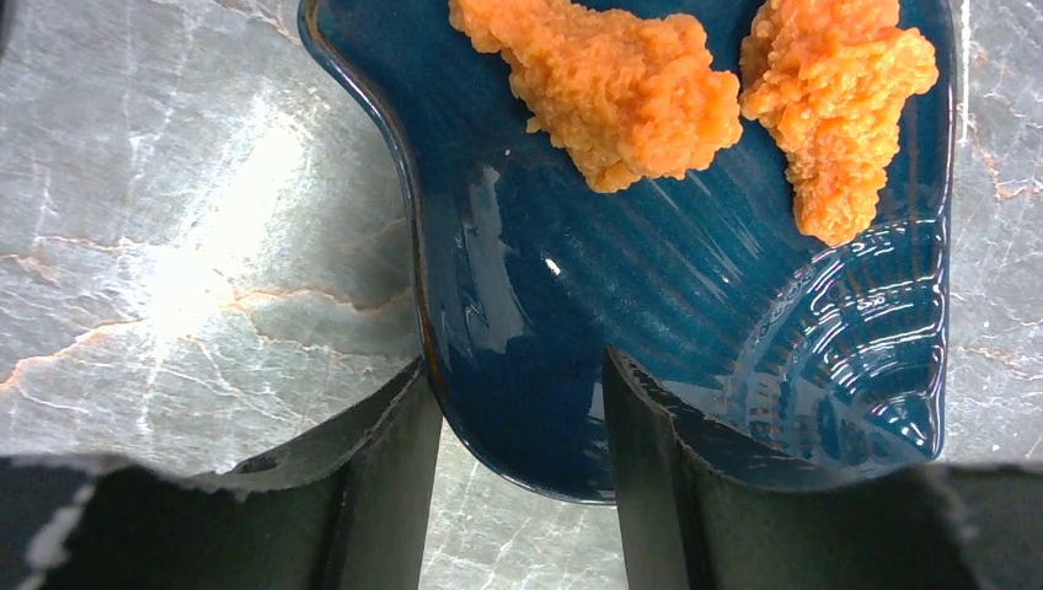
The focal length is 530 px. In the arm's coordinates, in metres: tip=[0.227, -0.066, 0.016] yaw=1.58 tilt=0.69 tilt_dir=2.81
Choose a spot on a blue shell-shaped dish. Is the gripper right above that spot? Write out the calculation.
Blue shell-shaped dish: pixel (784, 328)
Going straight down, the gripper lands at: (521, 364)
Error right in the picture ≈ 0.086 m
Error up in the picture ≈ 0.004 m
Picture right, in the arm's axes = (cos(yaw), sin(yaw)) = (cos(1.58), sin(1.58)) = (-0.009, 1.000)
Picture up, in the arm's axes = (-sin(yaw), cos(yaw)) = (-1.000, -0.009)
Move = error right · picture right + error up · picture up = 0.086 · (-0.009, 1.000) + 0.004 · (-1.000, -0.009) = (-0.005, 0.086) m
Goal = tip + move = (0.227, -0.066) + (-0.005, 0.086) = (0.222, 0.020) m
Distance to move = √((-0.005)² + 0.086²) = 0.086 m
Lined up (within 0.02 m)? 0.086 ≥ 0.02, so no
